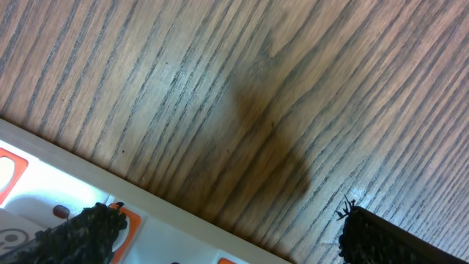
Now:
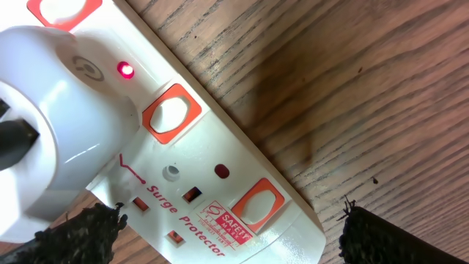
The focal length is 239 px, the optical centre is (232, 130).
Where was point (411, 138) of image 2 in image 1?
[351, 164]
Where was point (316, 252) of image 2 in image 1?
out of view
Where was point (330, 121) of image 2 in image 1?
[268, 177]
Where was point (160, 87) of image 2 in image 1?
hidden
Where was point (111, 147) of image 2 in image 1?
out of view
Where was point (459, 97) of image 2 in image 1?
[372, 113]
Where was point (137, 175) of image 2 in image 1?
out of view
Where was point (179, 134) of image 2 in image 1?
[126, 248]
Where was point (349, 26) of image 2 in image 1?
[245, 93]
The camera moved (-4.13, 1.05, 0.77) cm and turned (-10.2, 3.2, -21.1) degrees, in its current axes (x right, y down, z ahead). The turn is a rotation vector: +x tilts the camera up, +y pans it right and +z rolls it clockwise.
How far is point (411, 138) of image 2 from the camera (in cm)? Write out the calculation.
Match in image 1: (351, 164)
Lens distortion: small
With the camera's turn undone = (351, 164) rotated by (10.2, -3.2, 21.1) degrees = (321, 158)
Shift in x = 321 − 411 = -90 px
Pixels from centre = 321 − 232 = 89 px
Depth = (focal length × move right − pixels from centre × move ahead) ÷ shift = (239 × (-4.13) − 89 × 0.77) ÷ (-90) = (-987.07 − 68.53) ÷ (-90) = -1055.6 ÷ (-90) = 11.7 cm
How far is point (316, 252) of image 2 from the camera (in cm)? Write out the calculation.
Match in image 1: out of view, so can't triangulate
Depth ≈ 11.1 cm
